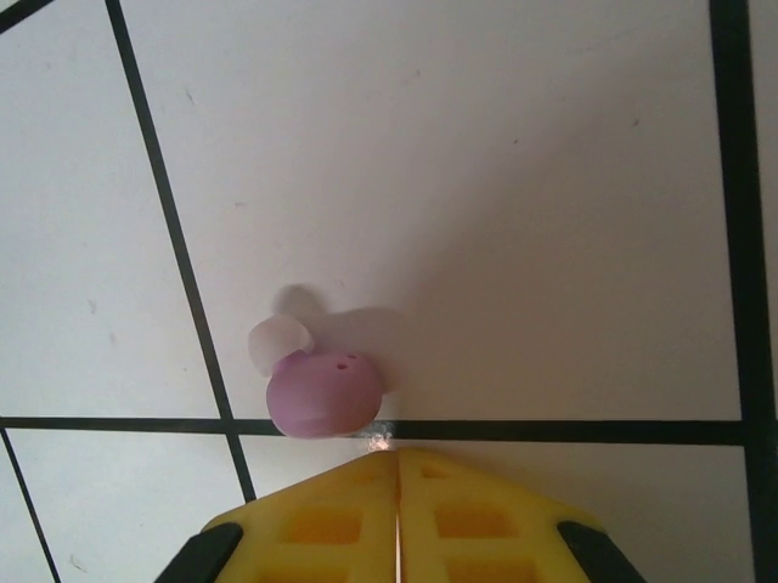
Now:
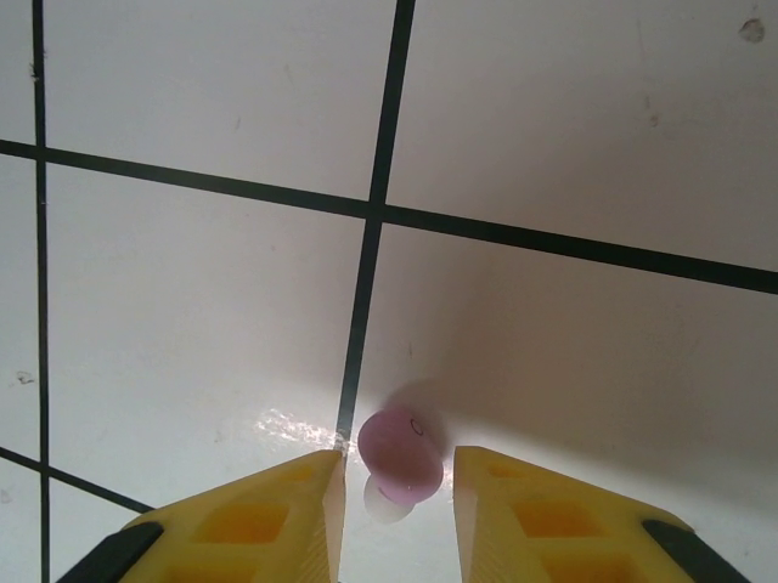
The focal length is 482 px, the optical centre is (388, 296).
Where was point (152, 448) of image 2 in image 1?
[56, 352]
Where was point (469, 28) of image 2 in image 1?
out of view
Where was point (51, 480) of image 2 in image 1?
[8, 431]
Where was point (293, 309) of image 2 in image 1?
[88, 120]
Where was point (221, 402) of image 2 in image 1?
[80, 265]
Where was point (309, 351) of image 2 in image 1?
[117, 159]
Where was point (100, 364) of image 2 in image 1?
out of view
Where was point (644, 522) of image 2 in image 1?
on the gripper
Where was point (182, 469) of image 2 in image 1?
[83, 360]
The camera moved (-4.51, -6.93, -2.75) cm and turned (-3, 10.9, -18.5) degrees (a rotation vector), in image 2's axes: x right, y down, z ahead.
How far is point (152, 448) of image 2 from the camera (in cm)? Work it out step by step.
Match in image 1: (56, 352)
Lens distortion: small
Without the rotation = (56, 352) rotated by (3, -10.9, 18.5) degrees = (-97, 191)
Shift in y = 191 − 448 = -257 px
Pixels from centre = 191 − 296 = -105 px
Depth = (focal length × move down − pixels from centre × move ahead) / shift = (482 × (-6.93) − (-105) × (-2.75)) / (-257) = (-3340.26 − 288.75) / (-257) = -3629.01 / (-257) = 14.1 cm
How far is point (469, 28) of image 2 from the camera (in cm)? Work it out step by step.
Match in image 1: out of view, so can't triangulate
Depth ≈ 9.4 cm
